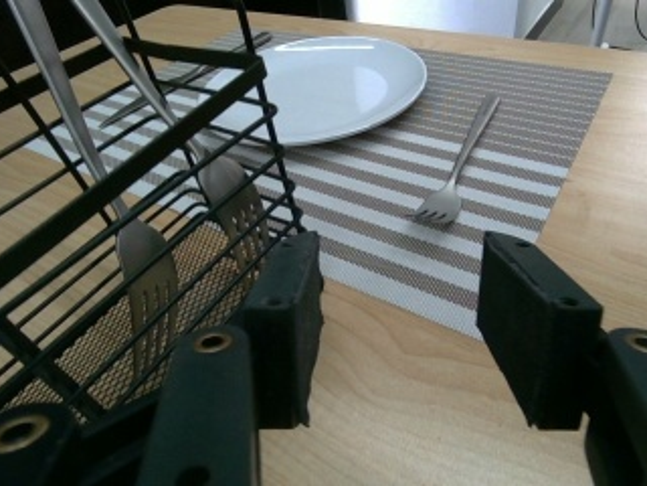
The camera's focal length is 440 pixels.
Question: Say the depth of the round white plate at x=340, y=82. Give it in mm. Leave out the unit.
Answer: 412

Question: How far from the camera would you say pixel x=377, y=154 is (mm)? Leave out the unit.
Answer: 323

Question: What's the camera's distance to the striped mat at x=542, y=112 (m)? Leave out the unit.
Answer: 0.328

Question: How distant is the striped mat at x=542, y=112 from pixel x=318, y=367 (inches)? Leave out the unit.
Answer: 10.4

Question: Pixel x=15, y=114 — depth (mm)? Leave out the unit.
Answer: 483

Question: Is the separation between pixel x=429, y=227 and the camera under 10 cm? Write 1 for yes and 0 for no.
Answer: 0

